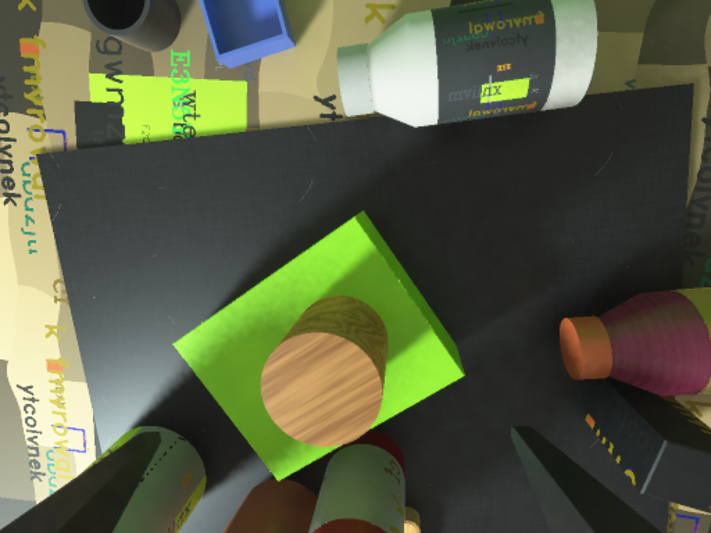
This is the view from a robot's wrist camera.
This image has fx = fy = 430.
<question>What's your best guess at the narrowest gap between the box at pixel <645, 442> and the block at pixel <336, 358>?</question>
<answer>8 cm</answer>
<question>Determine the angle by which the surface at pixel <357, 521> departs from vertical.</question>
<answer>1 deg</answer>
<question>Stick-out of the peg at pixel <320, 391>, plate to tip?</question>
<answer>5 cm</answer>
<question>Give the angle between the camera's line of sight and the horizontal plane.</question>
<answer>77 deg</answer>
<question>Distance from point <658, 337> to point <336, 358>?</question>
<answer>14 cm</answer>
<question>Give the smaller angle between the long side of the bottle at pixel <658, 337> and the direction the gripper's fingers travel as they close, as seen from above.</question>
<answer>6 deg</answer>
